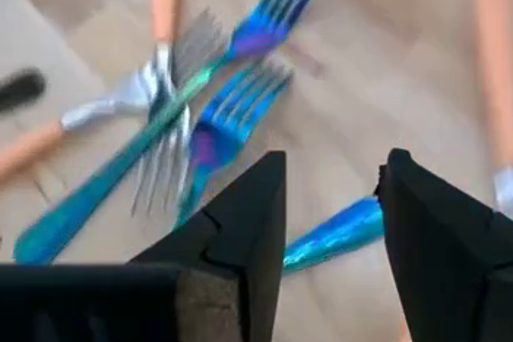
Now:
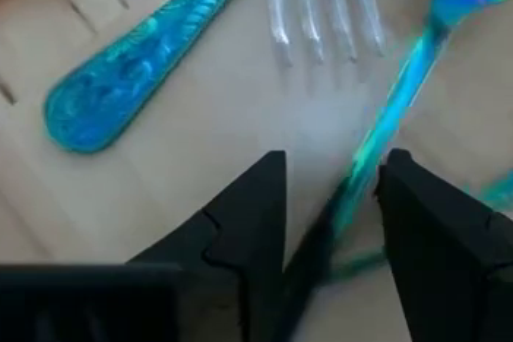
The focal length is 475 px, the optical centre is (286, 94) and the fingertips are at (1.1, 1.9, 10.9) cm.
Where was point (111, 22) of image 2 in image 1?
[57, 195]
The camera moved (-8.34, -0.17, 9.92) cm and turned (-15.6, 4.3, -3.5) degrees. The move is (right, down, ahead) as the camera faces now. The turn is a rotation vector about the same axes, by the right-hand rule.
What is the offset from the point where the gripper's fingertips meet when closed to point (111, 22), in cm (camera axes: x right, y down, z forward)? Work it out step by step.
Same point in image 1: (57, 195)
Lens distortion: small
With the camera's turn undone = (57, 195) rotated by (15.6, -4.3, 3.5) degrees = (14, 50)
Shift in x = 14 - 111 = -97 px
Pixels from centre = 14 - 286 = -272 px
Depth = (focal length × move right - pixels from centre × move ahead) / shift = (475 × (-8.34) - (-272) × 9.92) / (-97) = (-3961.5 - (-2698.24)) / (-97) = -1263.26 / (-97) = 13.0 cm
Right of the camera = (x - centre x) × depth / focal length = (111 - 286) × 13.0 / 475 = -4.8 cm
Down from the camera = (y - centre y) × depth / focal length = (22 - 94) × 13.0 / 475 = -2.0 cm
From the fingertips = (right, down, depth) - fingertips = (-4.8, -2.0, 13.0) - (1.1, 1.9, 10.9) = (-5.9, -3.9, 2.1) cm
Between the fingers? no
